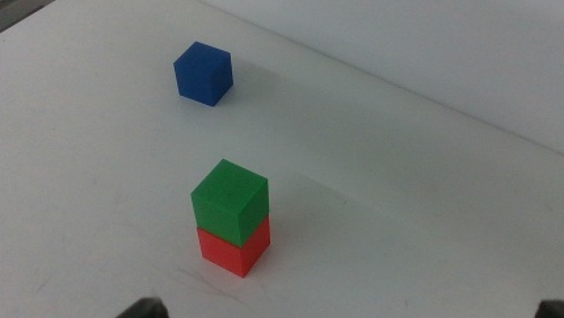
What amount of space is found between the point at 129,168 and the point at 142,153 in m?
0.026

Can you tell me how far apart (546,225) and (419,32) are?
0.882ft

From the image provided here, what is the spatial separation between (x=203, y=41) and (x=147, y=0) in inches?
4.99

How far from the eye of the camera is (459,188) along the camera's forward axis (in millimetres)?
663

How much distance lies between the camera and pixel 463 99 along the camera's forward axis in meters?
0.735

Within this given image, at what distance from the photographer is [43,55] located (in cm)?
81.1

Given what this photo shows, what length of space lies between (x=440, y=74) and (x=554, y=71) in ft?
0.454

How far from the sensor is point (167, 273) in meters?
0.595

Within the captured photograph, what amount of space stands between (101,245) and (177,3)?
41.6cm

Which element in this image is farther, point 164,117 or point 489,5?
point 164,117

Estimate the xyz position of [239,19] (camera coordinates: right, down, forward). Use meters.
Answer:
(-0.061, -0.201, 0.871)

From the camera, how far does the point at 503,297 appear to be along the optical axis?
0.572 m

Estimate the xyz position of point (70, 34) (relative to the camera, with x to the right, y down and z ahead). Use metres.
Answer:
(-0.287, -0.168, 0.840)

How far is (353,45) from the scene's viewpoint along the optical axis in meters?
0.788

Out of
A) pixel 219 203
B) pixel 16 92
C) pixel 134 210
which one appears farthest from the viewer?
pixel 16 92

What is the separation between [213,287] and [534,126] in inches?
16.56

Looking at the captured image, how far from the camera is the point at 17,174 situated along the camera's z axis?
0.680 metres

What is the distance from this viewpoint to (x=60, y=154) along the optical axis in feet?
2.290

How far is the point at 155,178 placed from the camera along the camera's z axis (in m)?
0.675

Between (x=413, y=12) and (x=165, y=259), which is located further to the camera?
(x=413, y=12)

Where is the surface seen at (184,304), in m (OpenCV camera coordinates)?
(-0.093, 0.139, 0.572)

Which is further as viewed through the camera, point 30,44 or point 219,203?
point 30,44

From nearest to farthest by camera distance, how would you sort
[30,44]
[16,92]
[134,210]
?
[134,210] < [16,92] < [30,44]
